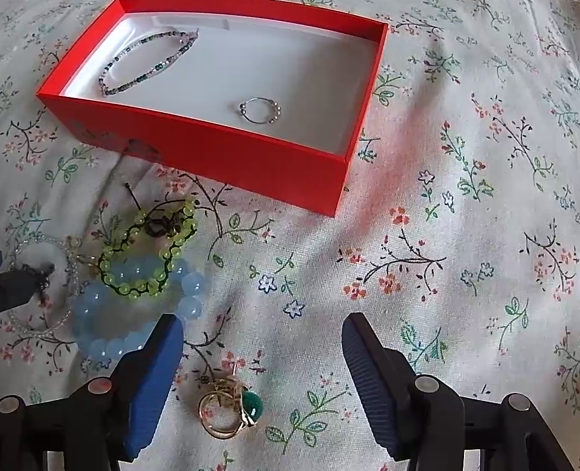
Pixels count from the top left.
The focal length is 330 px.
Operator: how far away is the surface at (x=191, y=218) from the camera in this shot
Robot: 16.5 cm
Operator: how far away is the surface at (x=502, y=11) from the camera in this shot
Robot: 25.0 cm
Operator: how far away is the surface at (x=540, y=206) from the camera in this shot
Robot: 18.0 cm
